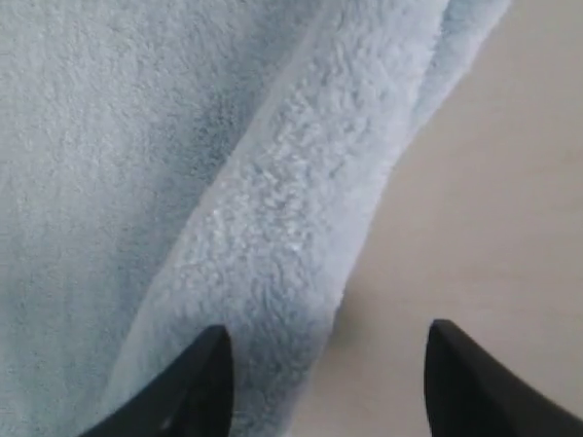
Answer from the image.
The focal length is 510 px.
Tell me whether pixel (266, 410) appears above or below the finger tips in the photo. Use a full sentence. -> Pixel (266, 410) appears below the finger tips in the photo.
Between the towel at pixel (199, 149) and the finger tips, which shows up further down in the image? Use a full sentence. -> In the image, the finger tips appear further down.
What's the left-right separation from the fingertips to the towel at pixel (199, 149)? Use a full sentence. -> The arm's lateral step to align the jaws with the towel is 1.5 inches left.
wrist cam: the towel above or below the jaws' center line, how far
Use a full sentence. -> The up/down move of the end effector in its own frame that lines it up with the towel is 1.5 inches up.
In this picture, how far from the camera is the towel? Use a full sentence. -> Along the camera's viewing axis, the towel is 6.3 inches out.
